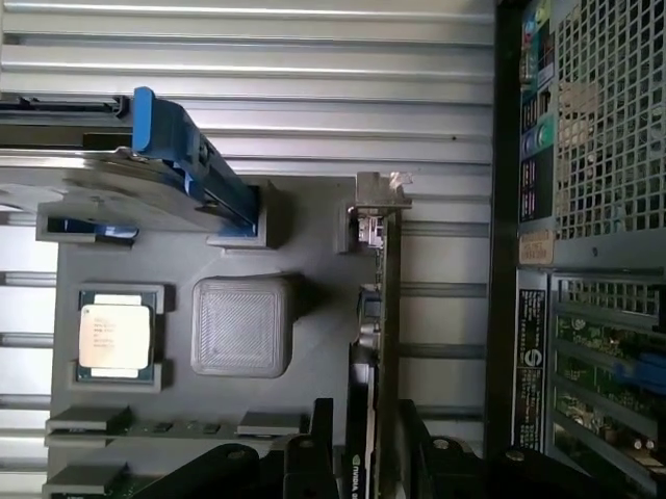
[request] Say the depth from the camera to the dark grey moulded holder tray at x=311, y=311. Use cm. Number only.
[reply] 25.5
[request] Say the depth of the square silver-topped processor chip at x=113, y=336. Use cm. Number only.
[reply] 24.0
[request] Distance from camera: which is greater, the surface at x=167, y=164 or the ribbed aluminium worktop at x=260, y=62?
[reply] ribbed aluminium worktop at x=260, y=62
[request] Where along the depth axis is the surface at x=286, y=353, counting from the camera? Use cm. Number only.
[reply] 11.9
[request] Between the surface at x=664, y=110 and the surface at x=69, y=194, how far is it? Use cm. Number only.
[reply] 21.3
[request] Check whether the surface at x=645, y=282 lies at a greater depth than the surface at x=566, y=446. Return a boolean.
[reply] False
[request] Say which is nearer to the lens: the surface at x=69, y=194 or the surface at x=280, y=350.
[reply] surface at x=280, y=350
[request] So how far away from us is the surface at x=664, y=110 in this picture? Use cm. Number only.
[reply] 13.7
